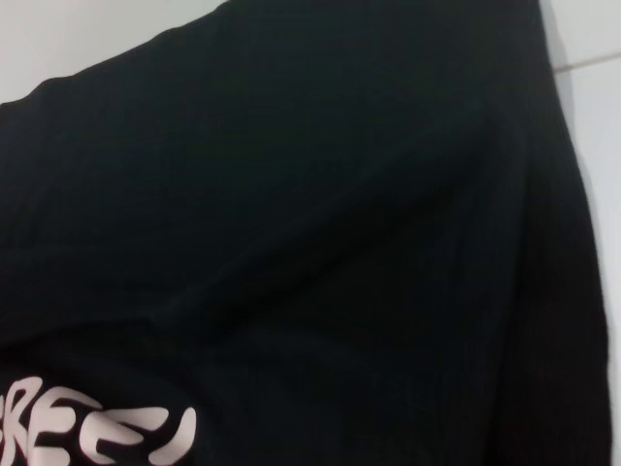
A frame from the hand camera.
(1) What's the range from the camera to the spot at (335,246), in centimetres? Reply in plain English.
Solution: Its depth is about 29.7 centimetres.
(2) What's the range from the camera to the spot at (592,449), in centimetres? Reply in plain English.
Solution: Its depth is about 21.3 centimetres.
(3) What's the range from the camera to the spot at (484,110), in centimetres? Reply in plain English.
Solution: Its depth is about 30.5 centimetres.
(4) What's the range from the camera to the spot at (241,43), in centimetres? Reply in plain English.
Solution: Its depth is about 46.4 centimetres.
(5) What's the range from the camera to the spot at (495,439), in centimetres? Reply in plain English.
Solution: Its depth is about 23.0 centimetres.
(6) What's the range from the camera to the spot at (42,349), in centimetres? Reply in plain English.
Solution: Its depth is about 36.7 centimetres.
